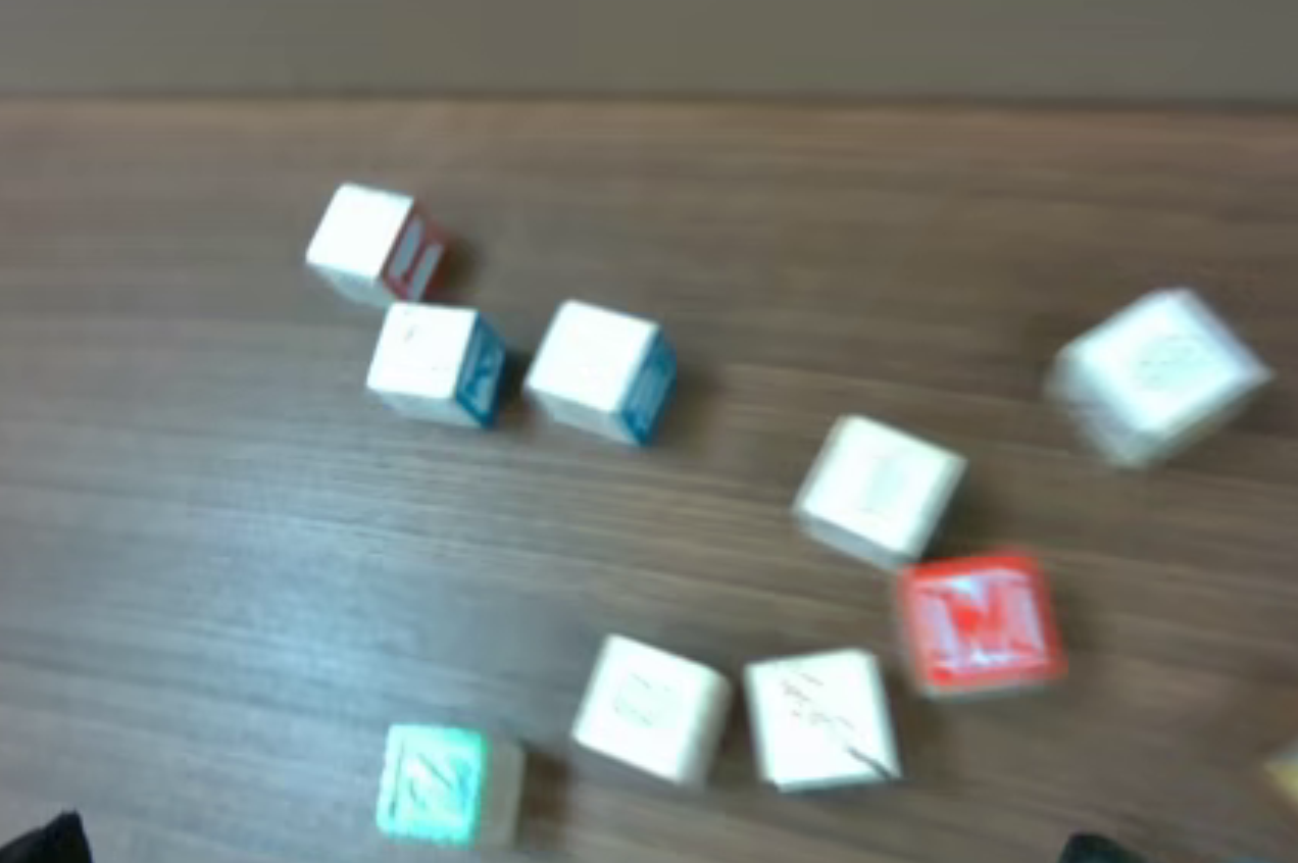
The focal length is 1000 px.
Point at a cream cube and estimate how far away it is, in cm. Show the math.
Pixel: (656, 693)
Edges: (634, 765), (674, 656)
Size in pixels = sqrt((674 - 634)**2 + (765 - 656)**2) = 116 px
True size ~ 3.0 cm
Depth = focal length * true size / size in pixels = 1000 * 3.0 / 116 = 25.9 cm
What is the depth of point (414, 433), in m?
0.343
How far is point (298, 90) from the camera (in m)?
0.405
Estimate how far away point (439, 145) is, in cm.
37.8
